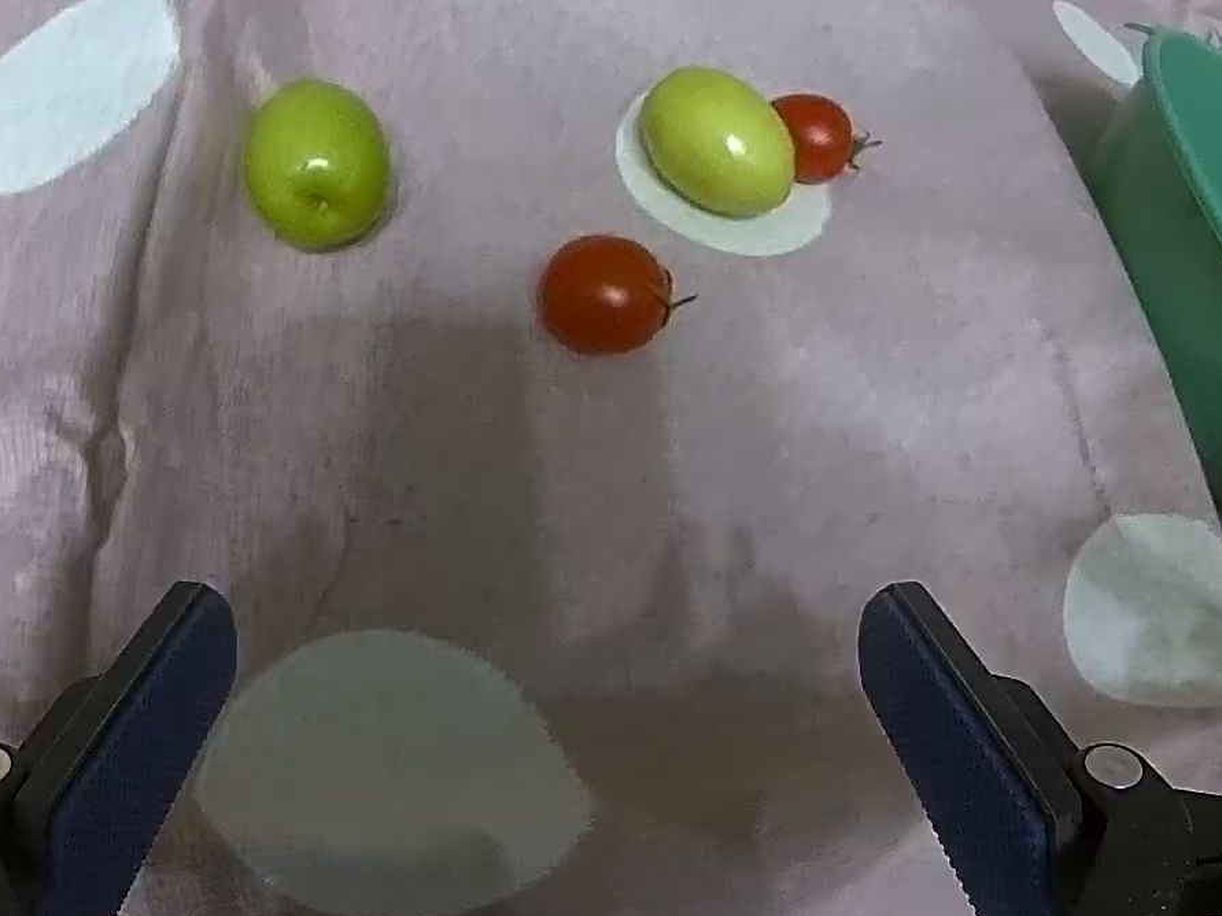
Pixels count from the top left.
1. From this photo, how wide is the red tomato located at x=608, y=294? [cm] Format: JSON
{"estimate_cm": 3.0}
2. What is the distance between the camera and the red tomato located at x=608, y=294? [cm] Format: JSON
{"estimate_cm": 18.5}
